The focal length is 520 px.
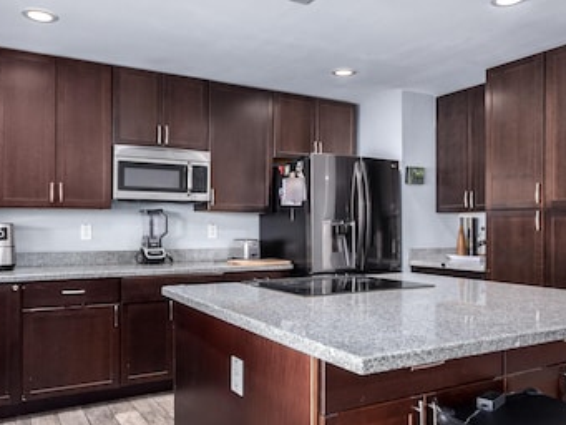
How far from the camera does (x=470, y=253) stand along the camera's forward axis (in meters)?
4.82

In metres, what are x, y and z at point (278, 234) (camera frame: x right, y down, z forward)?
(-0.05, 0.20, 4.44)

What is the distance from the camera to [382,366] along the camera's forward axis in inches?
45.6

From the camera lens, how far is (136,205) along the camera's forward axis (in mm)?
4148

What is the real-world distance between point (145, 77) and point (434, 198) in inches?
107

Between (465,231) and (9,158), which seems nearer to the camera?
(9,158)

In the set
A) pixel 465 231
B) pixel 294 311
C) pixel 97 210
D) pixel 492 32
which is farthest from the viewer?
pixel 465 231

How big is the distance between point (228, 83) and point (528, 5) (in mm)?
2274

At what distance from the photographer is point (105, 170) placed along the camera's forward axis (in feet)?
12.3

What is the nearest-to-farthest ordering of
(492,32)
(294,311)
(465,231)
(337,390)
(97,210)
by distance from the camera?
(337,390)
(294,311)
(492,32)
(97,210)
(465,231)

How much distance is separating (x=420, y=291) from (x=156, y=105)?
2579 mm

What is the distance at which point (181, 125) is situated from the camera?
13.3ft

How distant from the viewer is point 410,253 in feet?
15.3

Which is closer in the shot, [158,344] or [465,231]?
[158,344]

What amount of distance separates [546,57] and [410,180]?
1465 mm

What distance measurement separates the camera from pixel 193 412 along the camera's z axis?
6.91 ft

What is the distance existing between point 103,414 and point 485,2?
10.7ft

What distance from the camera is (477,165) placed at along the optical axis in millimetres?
4430

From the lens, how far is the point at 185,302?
2066 mm

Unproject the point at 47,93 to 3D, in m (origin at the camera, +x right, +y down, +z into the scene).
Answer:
(-1.64, -0.82, 3.59)

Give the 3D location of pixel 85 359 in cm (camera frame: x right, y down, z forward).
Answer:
(-128, 96, 330)

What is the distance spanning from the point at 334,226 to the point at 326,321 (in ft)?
8.71

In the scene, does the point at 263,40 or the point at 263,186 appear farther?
the point at 263,186
